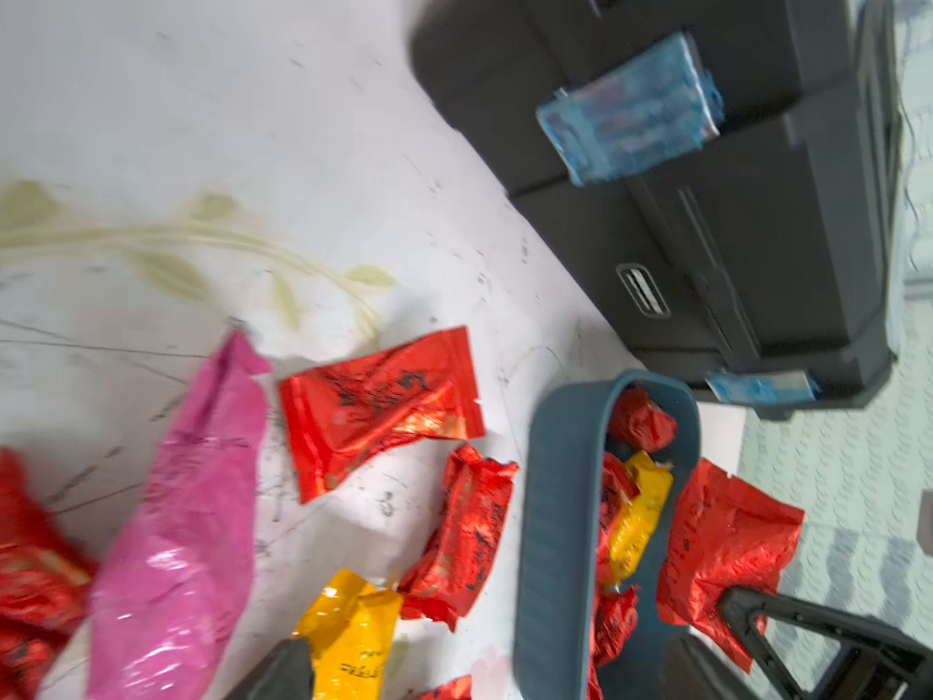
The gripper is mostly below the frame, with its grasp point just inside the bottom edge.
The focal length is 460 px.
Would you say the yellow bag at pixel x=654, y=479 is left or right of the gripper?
right
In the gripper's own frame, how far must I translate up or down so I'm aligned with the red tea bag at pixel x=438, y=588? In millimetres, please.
101 millimetres down
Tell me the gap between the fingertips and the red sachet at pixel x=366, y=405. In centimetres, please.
15.0 centimetres
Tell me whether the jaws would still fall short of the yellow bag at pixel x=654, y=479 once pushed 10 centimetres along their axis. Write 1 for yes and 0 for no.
1
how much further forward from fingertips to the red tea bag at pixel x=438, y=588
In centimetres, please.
11.1 centimetres
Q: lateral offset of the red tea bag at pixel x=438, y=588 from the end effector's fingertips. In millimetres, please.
25 millimetres left
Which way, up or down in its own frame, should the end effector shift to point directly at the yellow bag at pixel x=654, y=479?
down
